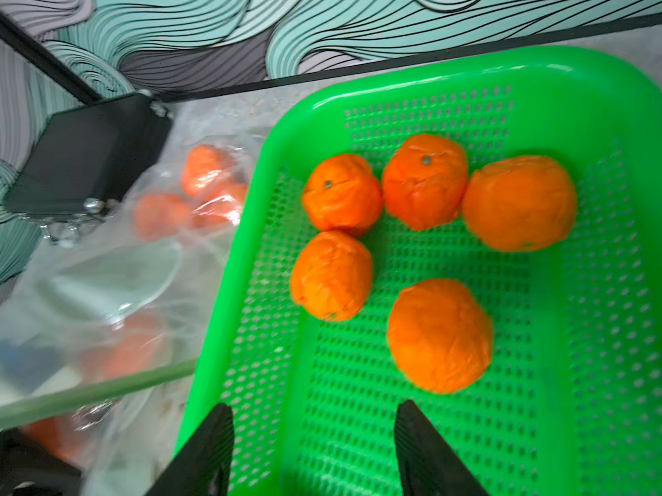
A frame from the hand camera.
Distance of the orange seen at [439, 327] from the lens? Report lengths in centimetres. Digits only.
19.6
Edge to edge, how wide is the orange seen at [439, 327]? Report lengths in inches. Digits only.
2.6
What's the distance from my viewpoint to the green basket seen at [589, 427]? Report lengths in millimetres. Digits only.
185
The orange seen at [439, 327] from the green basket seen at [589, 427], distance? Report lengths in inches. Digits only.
4.1
